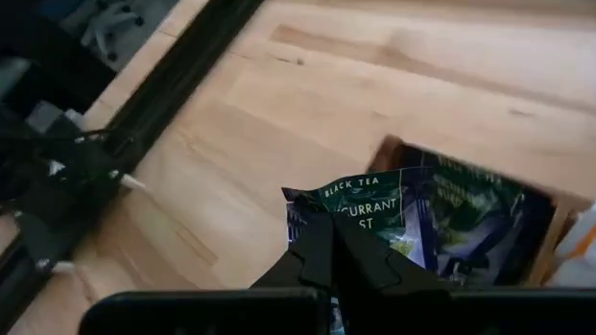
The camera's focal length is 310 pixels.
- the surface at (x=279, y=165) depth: 0.268 m
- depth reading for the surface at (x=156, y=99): 0.363 m
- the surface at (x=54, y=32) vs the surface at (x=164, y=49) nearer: the surface at (x=164, y=49)
